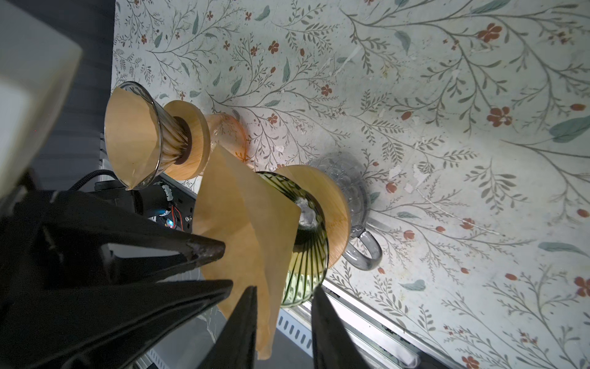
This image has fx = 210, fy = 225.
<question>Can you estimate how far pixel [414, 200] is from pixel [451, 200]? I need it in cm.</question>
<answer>3.5 centimetres</answer>
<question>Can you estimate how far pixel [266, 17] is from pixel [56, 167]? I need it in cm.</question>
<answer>63.3 centimetres</answer>
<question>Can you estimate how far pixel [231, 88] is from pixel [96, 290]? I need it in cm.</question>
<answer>32.9 centimetres</answer>
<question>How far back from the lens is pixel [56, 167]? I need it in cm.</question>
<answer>52.9 centimetres</answer>
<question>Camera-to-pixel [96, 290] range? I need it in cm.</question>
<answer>7.7 centimetres</answer>
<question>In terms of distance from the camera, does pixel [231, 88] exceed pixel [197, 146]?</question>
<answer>Yes</answer>
